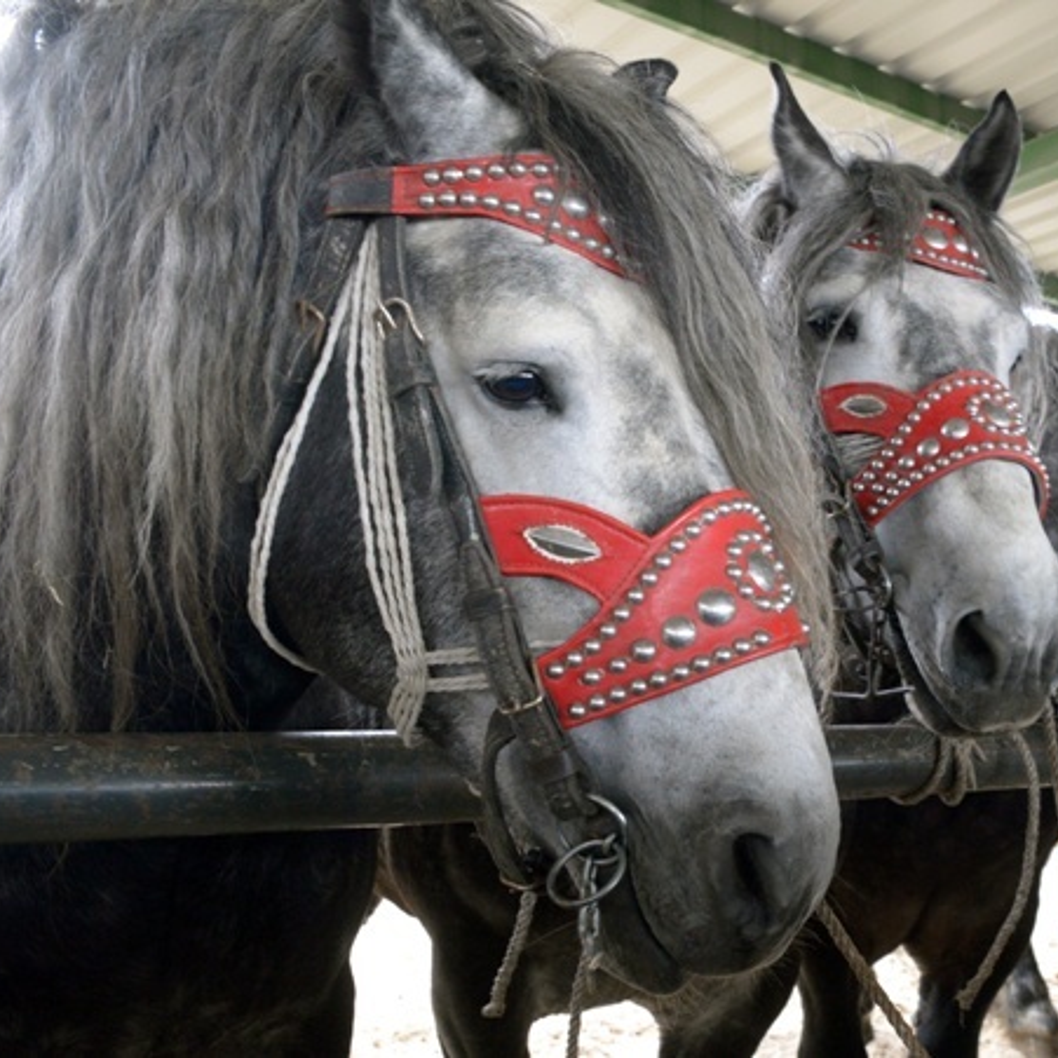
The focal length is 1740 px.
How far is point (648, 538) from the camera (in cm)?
129.2
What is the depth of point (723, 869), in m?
1.24
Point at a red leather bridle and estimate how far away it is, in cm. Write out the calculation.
Location: (587, 547)
Opposite edges: (451, 163), (690, 683)
Apparent size = sqrt((690 - 451)^2 + (683 - 163)^2) = 572 px
Physical size ≈ 42.4 cm
Distance = focal length * physical size / apparent size = 1740 * 42.4 / 572 = 129.0 cm
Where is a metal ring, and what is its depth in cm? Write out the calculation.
Location: (592, 864)
Opposite edges: (561, 906), (622, 812)
Apparent size = sqrt((622 - 561)^2 + (906 - 812)^2) = 112 px
Physical size ≈ 8.1 cm
Distance = focal length * physical size / apparent size = 1740 * 8.1 / 112 = 125.8 cm
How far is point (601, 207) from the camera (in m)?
1.43
